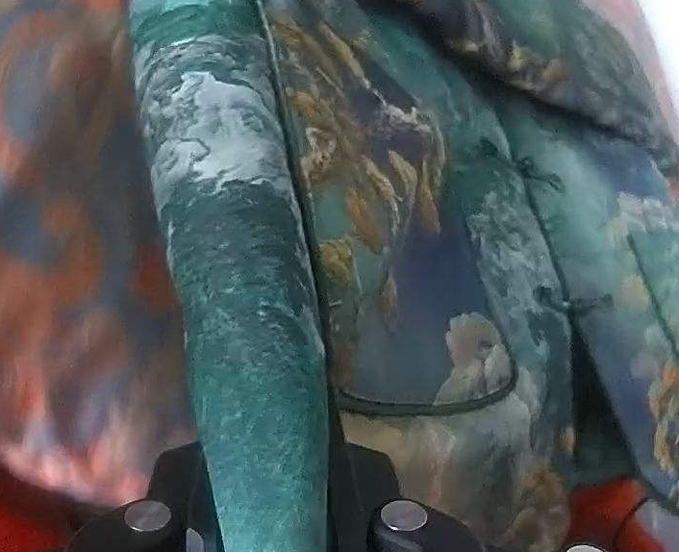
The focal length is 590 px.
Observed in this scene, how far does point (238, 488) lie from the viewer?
83mm

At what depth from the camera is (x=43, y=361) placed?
142mm

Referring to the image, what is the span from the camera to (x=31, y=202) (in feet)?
0.482

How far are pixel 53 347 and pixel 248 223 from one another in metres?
0.077

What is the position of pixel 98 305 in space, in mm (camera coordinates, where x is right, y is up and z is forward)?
(-67, -9, 157)

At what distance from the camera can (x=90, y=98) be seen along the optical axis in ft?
0.553

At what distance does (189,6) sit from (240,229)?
6.4cm

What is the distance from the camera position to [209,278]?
0.101 metres

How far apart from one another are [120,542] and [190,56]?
0.100 meters

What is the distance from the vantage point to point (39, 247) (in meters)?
0.147

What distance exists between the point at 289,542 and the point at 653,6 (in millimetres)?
2078

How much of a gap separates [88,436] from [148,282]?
0.049m

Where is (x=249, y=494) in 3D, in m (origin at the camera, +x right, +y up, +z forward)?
(-0.012, -0.032, 0.082)

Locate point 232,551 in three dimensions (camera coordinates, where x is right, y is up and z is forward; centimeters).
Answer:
(-1.4, -3.9, 7.7)

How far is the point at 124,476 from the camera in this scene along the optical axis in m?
0.154

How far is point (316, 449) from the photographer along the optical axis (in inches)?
3.51

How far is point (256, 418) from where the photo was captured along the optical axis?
89 millimetres
